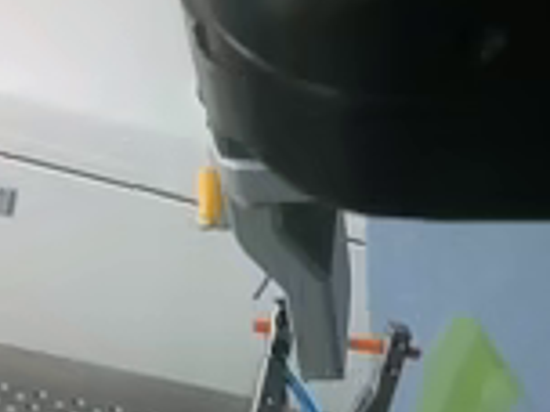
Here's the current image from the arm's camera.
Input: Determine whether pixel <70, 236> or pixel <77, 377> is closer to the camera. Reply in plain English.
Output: In the comparison between pixel <70, 236> and pixel <77, 377>, the closer to the camera is pixel <77, 377>.
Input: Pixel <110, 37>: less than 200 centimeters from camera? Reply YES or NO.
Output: YES
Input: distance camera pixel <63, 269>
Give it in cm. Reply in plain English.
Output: Pixel <63, 269> has a depth from the camera of 116 centimeters.
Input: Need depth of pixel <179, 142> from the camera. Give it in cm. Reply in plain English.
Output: The estimated depth of pixel <179, 142> from the camera is 124 centimeters.
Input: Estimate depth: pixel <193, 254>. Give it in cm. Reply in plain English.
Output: The distance from the camera to pixel <193, 254> is 115 centimeters.
